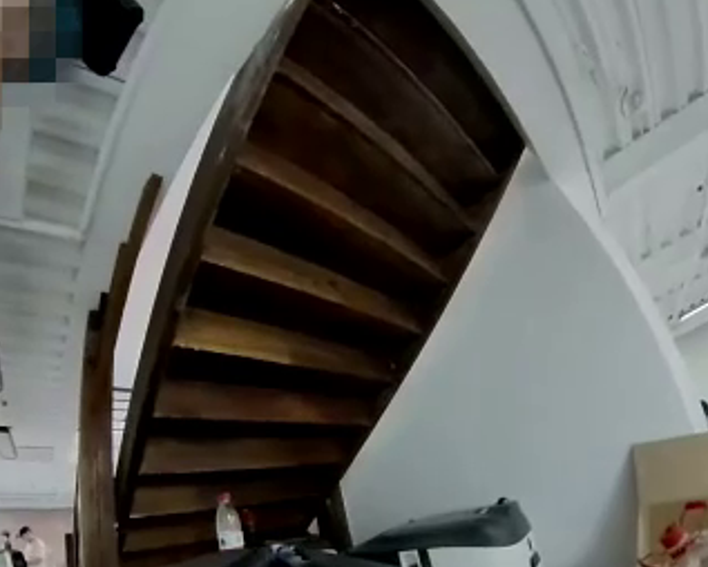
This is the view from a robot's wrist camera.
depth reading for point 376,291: 60 inches
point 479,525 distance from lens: 36 inches
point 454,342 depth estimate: 64 inches
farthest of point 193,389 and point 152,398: point 193,389
